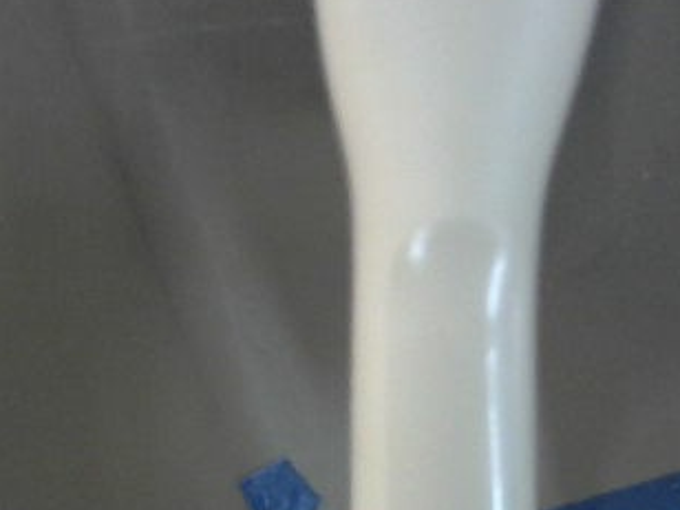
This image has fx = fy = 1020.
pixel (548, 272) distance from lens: 7.4 in
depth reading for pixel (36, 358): 7.4 in
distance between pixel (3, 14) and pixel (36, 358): 2.4 in
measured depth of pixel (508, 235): 4.9 in
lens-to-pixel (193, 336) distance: 7.4 in
